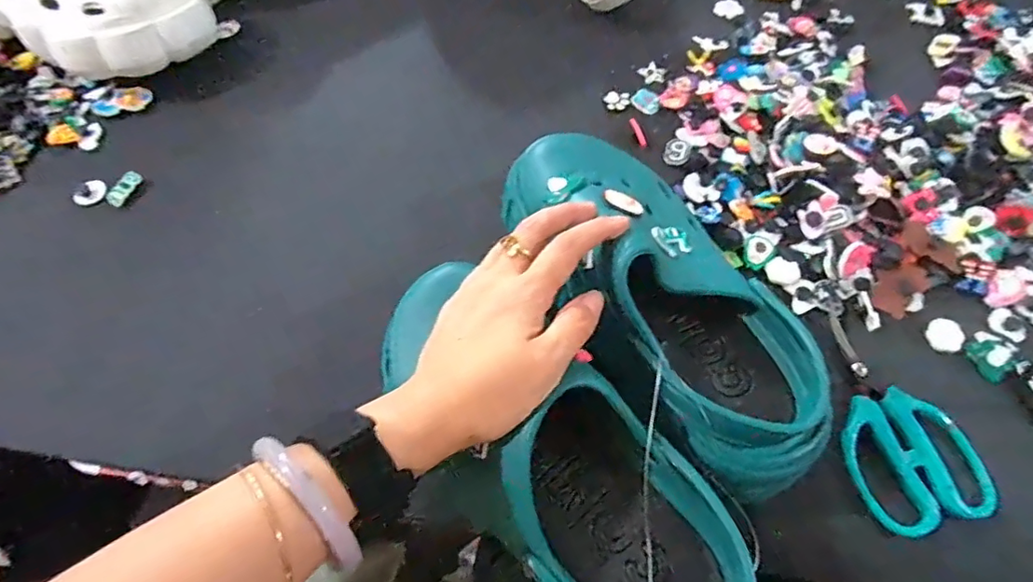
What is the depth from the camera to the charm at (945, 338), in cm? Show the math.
Opposite edges: (924, 336), (965, 336)
Actual size across the view ≈ 2.9 cm
Size in pixels = 965 − 924 = 41 px
Focal length ≈ 550 px
Distance from the camera = focal length × actual size ÷ size in pixels = 550 × 2.9 ÷ 41 = 38.9 cm
